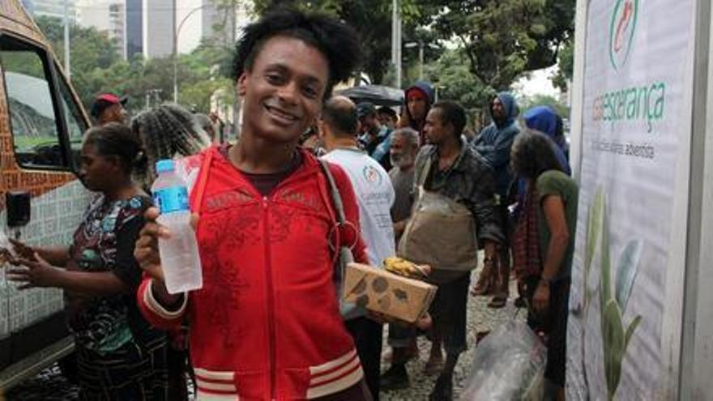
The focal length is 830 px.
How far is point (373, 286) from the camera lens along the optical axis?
2170 millimetres

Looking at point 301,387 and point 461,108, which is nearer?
point 301,387

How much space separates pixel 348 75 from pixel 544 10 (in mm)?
25633

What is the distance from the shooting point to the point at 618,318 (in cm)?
265

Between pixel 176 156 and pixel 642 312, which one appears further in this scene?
pixel 176 156

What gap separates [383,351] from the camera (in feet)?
20.5

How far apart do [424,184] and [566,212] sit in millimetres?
1087

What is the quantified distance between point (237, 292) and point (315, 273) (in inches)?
8.0

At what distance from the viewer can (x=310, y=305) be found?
6.75 ft

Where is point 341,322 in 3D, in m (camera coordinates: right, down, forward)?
(-0.04, 0.32, 2.16)

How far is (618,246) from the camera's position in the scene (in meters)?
2.73

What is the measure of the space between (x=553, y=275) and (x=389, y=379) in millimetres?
1670

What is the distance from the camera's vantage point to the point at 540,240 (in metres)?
4.56

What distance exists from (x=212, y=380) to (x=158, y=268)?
0.32 metres

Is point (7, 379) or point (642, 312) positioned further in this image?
point (7, 379)

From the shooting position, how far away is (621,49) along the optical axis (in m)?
2.89

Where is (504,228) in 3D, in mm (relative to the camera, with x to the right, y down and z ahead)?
(1346, 251, 7516)

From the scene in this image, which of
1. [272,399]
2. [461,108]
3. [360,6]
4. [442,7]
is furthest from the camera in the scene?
[442,7]

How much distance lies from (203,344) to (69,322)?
4.42ft

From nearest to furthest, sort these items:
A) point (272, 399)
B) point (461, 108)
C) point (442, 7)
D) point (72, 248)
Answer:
point (272, 399), point (72, 248), point (461, 108), point (442, 7)

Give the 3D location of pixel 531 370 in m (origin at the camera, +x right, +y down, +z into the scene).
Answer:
(0.85, 0.83, 4.02)

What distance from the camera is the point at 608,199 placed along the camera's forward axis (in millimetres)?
3068

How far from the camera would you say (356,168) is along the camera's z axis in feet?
13.1
